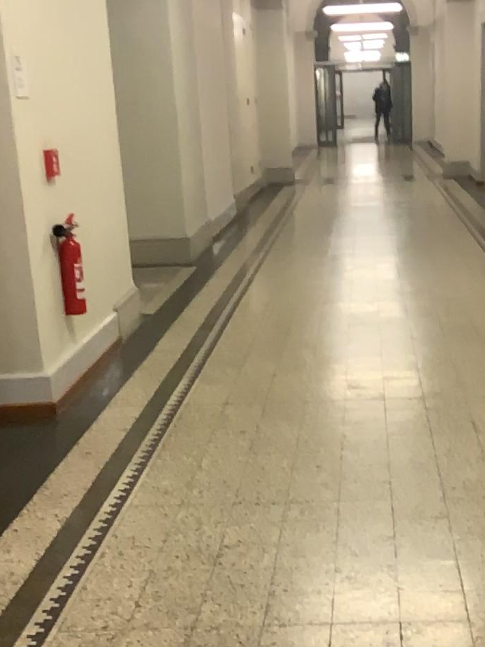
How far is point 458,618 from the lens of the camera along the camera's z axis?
3.17m

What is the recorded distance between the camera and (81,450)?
4912mm

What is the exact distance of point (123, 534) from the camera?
395cm

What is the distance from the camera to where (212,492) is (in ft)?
14.2

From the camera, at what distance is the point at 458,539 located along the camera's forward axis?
12.2ft
